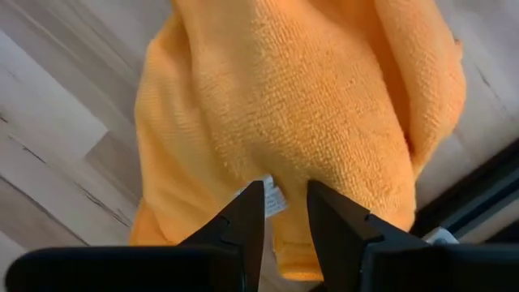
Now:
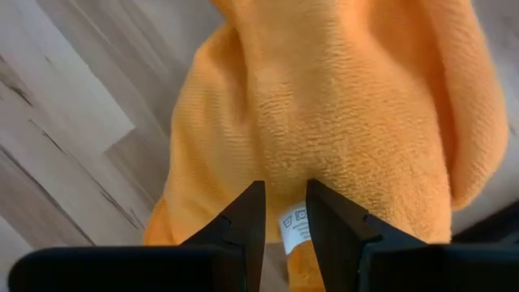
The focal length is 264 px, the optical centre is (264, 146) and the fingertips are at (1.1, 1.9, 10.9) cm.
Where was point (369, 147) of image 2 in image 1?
[308, 112]
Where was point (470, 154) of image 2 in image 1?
[420, 107]
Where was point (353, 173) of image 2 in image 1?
[297, 141]
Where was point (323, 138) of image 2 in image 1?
[262, 111]
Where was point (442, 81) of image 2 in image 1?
[384, 38]
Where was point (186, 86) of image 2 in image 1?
[142, 81]
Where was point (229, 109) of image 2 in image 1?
[182, 98]
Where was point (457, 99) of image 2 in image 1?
[399, 53]
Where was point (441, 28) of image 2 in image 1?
out of view
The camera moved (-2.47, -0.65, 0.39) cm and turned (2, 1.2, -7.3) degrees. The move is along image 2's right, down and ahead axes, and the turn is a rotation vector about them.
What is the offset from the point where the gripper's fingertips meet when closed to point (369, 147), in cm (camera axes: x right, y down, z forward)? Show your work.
Same point in image 1: (308, 112)
Lens distortion: small
Without the rotation = (308, 112) rotated by (-2, -1.2, 7.3) degrees = (306, 127)
Parallax in x = 306 - 369 = -63 px
Pixels from centre = 306 - 264 = 42 px
Depth = (focal length · move right - pixels from centre · move ahead) / parallax = (264 · (-2.47) - 42 · 0.39) / (-63) = (-652.08 - 16.38) / (-63) = -668.46 / (-63) = 10.6 cm
Right of the camera = (x - centre x) · depth / focal length = (369 - 264) · 10.6 / 264 = 4.2 cm
Down from the camera = (y - centre y) · depth / focal length = (147 - 146) · 10.6 / 264 = 0.0 cm
From the fingertips = (right, down, depth) - fingertips = (4.2, 0.0, 10.6) - (1.1, 1.9, 10.9) = (3.1, -1.9, -0.3) cm
Would closing now pinch that exact spot? no
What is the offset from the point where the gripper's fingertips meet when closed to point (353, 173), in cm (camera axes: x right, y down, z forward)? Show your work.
Same point in image 1: (297, 141)
Lens distortion: small
Without the rotation = (297, 141) rotated by (-2, -1.2, 7.3) degrees = (291, 154)
Parallax in x = 291 - 353 = -62 px
Pixels from centre = 291 - 264 = 27 px
Depth = (focal length · move right - pixels from centre · move ahead) / parallax = (264 · (-2.47) - 27 · 0.39) / (-62) = (-652.08 - 10.53) / (-62) = -662.61 / (-62) = 10.7 cm
Right of the camera = (x - centre x) · depth / focal length = (353 - 264) · 10.7 / 264 = 3.6 cm
Down from the camera = (y - centre y) · depth / focal length = (173 - 146) · 10.7 / 264 = 1.1 cm
From the fingertips = (right, down, depth) - fingertips = (3.6, 1.1, 10.7) - (1.1, 1.9, 10.9) = (2.5, -0.8, -0.2) cm
Would closing now pinch that exact spot? maybe
